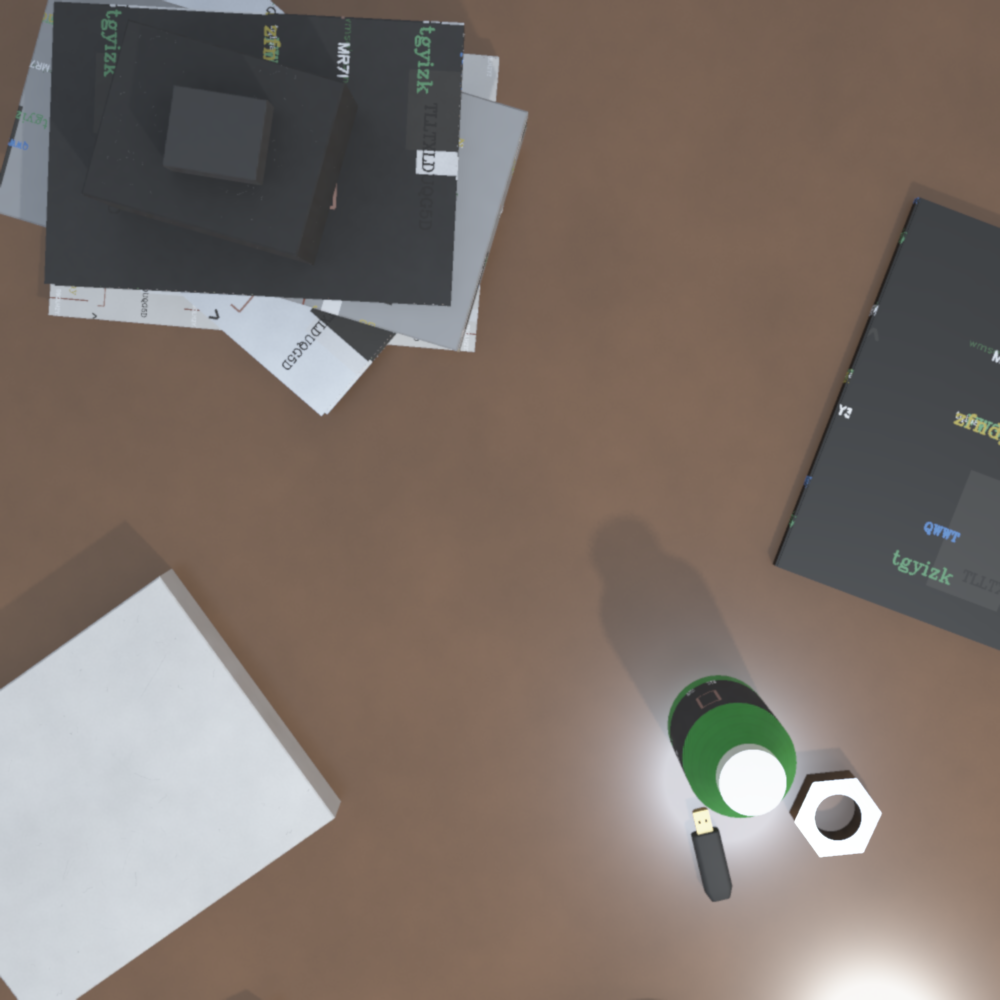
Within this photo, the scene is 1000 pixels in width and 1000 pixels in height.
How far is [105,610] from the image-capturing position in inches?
37.21

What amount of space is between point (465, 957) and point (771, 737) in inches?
8.89

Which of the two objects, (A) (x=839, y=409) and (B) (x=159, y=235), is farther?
(A) (x=839, y=409)

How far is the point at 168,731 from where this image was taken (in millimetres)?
913

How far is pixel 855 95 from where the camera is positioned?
3.037ft

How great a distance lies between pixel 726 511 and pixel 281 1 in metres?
0.345

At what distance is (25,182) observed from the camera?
0.827 meters

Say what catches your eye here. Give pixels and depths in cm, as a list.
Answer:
- bottle (731, 747): 83.4 cm

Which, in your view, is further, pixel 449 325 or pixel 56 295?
pixel 56 295

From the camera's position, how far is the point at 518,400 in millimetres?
937

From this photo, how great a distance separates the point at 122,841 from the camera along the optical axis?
91.7 cm

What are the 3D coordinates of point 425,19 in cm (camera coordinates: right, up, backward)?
(-3.8, 24.3, -92.3)

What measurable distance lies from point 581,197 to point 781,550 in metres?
0.207

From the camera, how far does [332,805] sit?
92.9cm

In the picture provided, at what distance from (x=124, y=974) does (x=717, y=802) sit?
33.7 centimetres

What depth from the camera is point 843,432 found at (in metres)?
0.928

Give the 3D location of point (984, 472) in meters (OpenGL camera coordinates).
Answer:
(0.247, 0.014, -0.930)

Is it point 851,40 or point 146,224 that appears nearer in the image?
point 146,224
